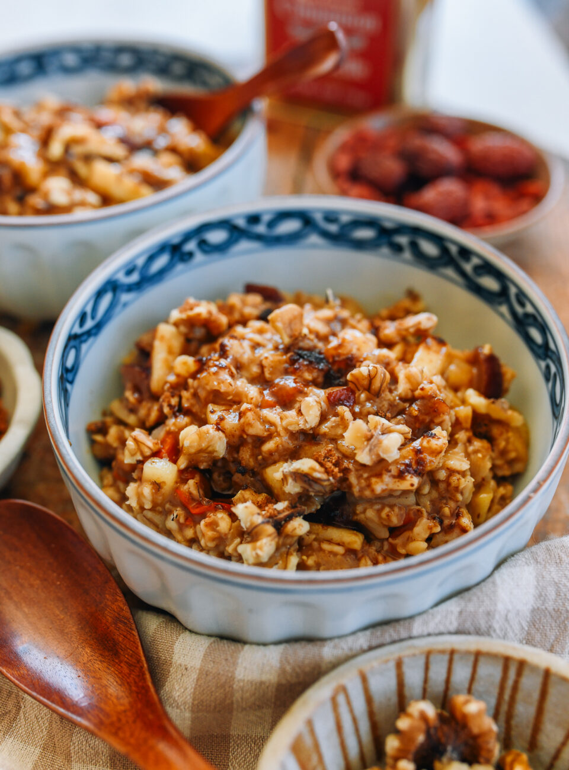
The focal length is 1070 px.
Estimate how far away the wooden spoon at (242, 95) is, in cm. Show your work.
Edge pixels: (166, 109), (345, 39)
Actual span across the line of sight ≈ 6.5 cm
Apparent span = √((345 − 166)² + (109 − 39)²) = 192 px
Depth = focal length × actual span ÷ apparent span = 1070 × 6.5 ÷ 192 = 36.2 cm
